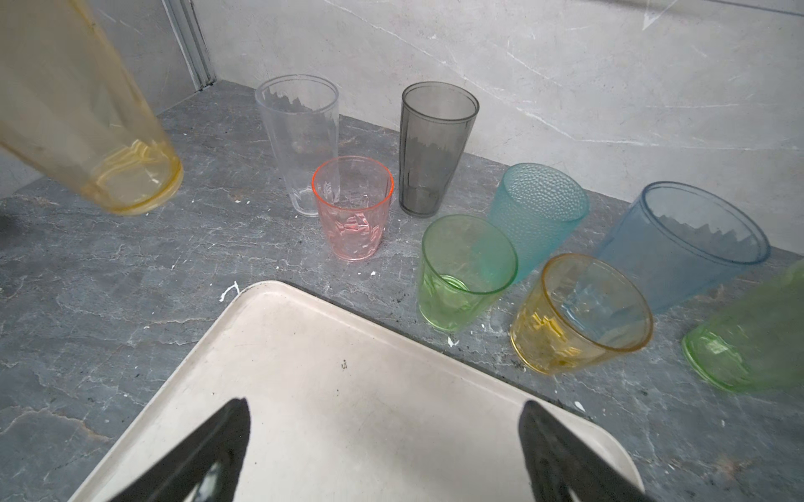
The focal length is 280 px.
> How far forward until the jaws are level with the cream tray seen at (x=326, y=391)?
11.0 centimeters.
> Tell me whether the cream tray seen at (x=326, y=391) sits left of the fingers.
Yep.
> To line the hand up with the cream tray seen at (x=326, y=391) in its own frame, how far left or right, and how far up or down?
Left: 5.6 centimeters, then down: 12.8 centimeters.
